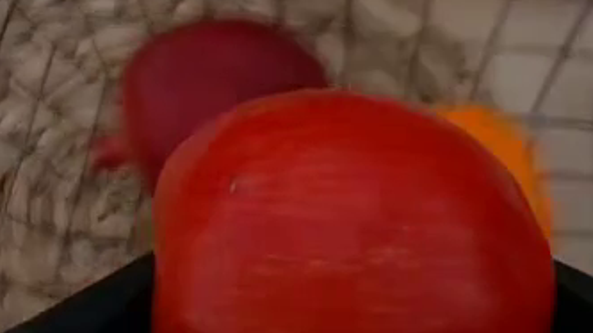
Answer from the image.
Would you say the point at (275, 203) sits under 7 inches away from the camera? yes
Which one is closer up, the point at (9, 307) or the point at (355, 260)? the point at (355, 260)
Which is the far one, the point at (22, 77) or the point at (248, 212)? the point at (22, 77)
